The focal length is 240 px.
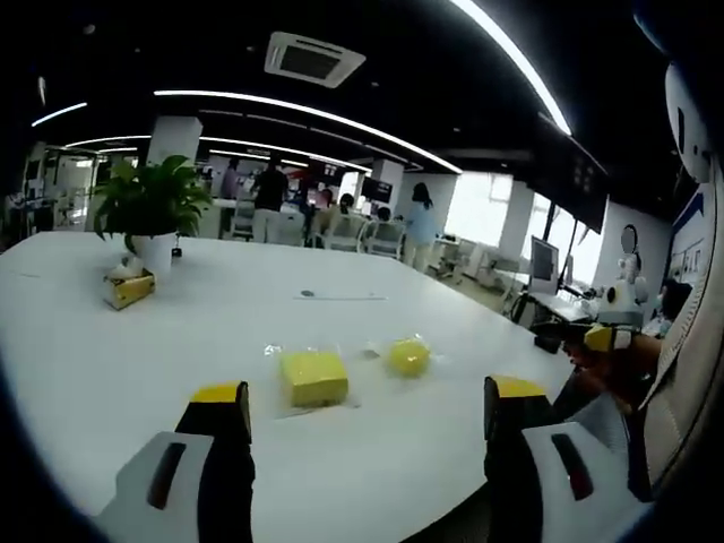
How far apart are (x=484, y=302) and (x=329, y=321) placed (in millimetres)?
3798

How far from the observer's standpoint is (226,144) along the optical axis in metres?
4.68

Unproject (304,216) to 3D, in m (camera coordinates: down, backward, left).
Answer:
(-0.787, -3.302, 0.886)

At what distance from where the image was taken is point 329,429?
0.25m

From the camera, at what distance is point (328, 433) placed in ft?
0.81

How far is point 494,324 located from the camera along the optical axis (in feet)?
2.41

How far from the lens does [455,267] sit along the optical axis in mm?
4753

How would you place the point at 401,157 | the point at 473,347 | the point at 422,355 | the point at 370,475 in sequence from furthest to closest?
the point at 401,157, the point at 473,347, the point at 422,355, the point at 370,475

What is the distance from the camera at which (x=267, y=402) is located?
268mm

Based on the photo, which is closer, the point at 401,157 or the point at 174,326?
the point at 174,326

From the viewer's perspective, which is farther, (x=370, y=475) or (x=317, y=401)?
(x=317, y=401)

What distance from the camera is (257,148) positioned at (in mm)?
5176

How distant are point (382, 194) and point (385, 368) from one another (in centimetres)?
387.5

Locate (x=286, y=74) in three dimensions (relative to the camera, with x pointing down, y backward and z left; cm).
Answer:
(-233.1, -199.3, 94.4)

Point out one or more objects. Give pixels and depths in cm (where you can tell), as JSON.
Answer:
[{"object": "white table", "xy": [136, 339]}, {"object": "potted plant", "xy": [148, 216]}, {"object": "thin strip", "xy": [333, 298], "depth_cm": 66.9}, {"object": "square block", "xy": [315, 377], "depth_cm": 29.2}, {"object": "small yellow box", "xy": [128, 290]}]

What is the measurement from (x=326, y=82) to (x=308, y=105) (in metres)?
1.38

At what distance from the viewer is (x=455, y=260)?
15.503ft

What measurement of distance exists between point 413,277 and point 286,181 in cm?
241.7
